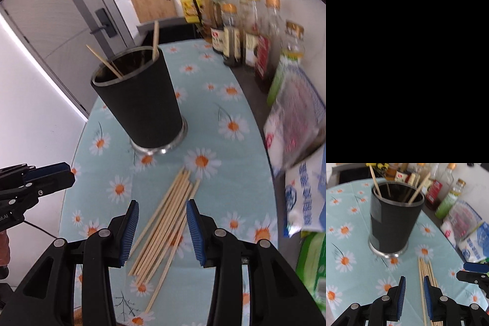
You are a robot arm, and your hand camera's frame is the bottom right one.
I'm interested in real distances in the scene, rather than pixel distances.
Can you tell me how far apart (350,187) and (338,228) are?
0.313 m

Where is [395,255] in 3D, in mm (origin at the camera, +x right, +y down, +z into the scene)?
(-33, 29, 277)

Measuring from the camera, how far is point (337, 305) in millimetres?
165

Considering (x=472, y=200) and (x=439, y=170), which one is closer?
(x=472, y=200)

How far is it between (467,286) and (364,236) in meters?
0.366

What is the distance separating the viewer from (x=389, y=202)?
0.148 meters

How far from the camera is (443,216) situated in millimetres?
421

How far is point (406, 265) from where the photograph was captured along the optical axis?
10.76 inches

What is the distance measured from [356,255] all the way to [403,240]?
132mm

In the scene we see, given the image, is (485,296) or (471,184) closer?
(485,296)

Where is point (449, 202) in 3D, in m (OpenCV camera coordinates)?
(0.164, -0.174, 0.367)

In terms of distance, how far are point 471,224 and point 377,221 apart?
27.4 cm

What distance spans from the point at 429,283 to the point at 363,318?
0.241ft

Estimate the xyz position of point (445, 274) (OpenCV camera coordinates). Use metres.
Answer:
(0.114, 0.090, 0.287)

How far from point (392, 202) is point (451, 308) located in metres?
0.154

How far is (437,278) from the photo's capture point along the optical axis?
0.897ft

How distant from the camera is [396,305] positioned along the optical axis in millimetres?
71

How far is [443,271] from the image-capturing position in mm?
292

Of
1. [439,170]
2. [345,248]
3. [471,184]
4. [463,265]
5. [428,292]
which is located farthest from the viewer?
[439,170]

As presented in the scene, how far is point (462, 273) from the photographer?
0.486 feet

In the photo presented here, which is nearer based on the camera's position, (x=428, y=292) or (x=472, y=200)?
(x=428, y=292)

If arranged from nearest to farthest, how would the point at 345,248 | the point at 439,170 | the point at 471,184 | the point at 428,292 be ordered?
the point at 428,292, the point at 345,248, the point at 471,184, the point at 439,170

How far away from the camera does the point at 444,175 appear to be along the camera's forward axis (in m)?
0.344
